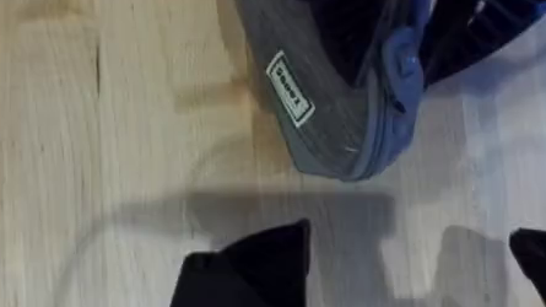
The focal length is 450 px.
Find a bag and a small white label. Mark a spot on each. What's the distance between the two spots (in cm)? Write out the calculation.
Bag: at (352, 46), depth ≈ 19.7 cm
Small white label: at (299, 107), depth ≈ 24.3 cm
Offset across the image ≈ 3.0 cm
Depth offset = 24.3 - 19.7 = 4.6 cm
Distance = √(offset across the image² + depth offset²) = √(3.0² + 4.6²) = 5.5 cm
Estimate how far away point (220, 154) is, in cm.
27.6
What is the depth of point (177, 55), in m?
0.279
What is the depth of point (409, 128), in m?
0.218
